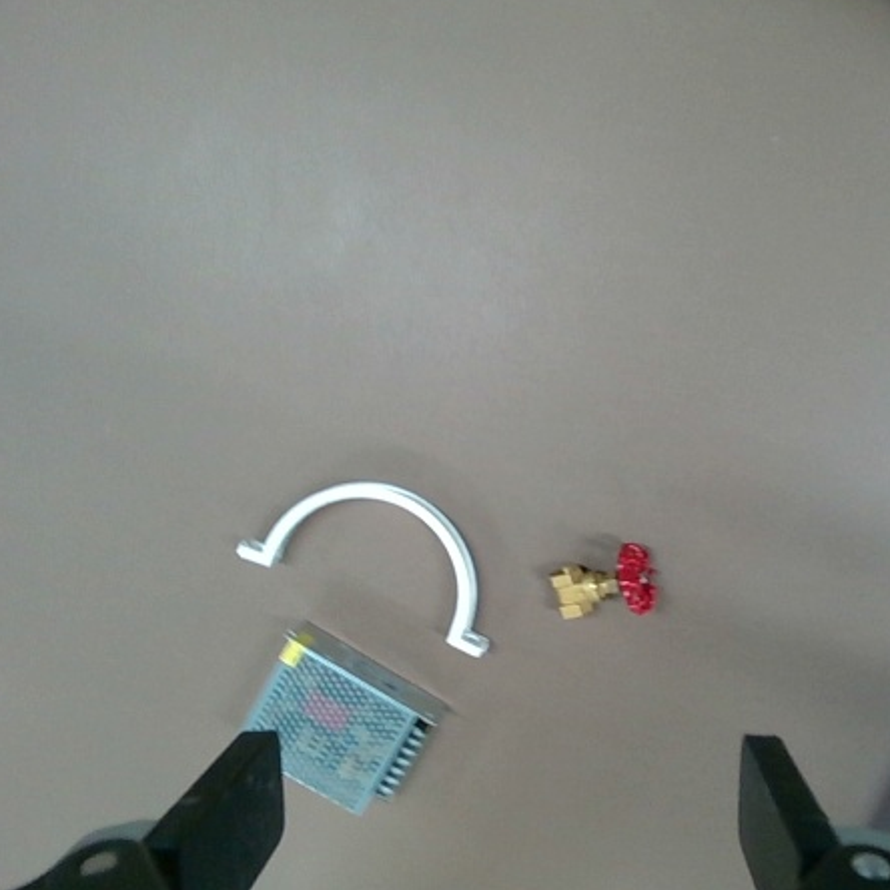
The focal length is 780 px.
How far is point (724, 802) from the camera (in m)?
0.610
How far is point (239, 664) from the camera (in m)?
0.619
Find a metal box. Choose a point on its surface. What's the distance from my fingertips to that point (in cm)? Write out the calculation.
Where the fingertips would meet: pixel (510, 777), depth ≈ 16.4 cm
Metal box: pixel (349, 720), depth ≈ 58.3 cm
Forward = object depth − fingertip depth = 58.3 − 16.4 = 41.9 cm
Right of the fingertips ≈ -14.8 cm
Down from the fingertips ≈ 11.6 cm
Total distance = √(forward² + right² + down²) = √(41.9² + (-14.8)² + 11.6²) = 45.9 cm
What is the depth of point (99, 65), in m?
0.561
